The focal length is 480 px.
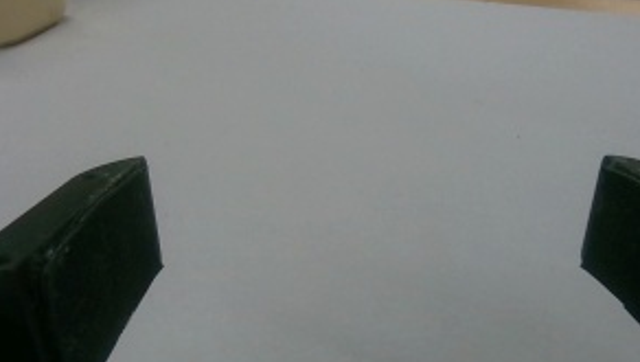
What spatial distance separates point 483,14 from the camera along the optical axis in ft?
1.211

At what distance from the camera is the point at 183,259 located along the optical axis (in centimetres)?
19.7

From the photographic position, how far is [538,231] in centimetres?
18.9

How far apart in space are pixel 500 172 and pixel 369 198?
0.063m

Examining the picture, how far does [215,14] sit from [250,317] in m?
0.319

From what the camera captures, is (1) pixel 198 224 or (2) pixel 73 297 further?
(1) pixel 198 224

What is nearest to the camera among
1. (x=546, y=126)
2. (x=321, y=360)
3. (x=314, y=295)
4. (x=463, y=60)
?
(x=321, y=360)

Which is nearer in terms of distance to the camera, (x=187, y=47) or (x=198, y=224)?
(x=198, y=224)

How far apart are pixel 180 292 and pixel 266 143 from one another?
0.099 m

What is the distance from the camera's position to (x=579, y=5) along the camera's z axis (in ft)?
1.360

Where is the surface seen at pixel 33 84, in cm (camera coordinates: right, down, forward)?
(-19.8, -6.7, 33.8)

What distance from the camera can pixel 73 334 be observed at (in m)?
0.068

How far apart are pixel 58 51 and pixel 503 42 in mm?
336

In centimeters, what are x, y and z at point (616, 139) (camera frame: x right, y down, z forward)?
(14.7, -2.1, 23.0)

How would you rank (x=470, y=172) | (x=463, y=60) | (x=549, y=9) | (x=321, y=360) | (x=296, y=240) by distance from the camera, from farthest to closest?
(x=549, y=9) → (x=463, y=60) → (x=470, y=172) → (x=296, y=240) → (x=321, y=360)

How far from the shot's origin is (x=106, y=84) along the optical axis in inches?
12.94

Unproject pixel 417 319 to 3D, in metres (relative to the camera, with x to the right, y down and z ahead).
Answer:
(0.034, 0.048, 0.163)

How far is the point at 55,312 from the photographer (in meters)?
0.063

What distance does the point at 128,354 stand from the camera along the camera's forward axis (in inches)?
6.51

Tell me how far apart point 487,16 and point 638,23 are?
10.5cm

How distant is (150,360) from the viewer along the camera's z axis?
162 mm

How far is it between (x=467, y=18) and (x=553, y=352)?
286 mm
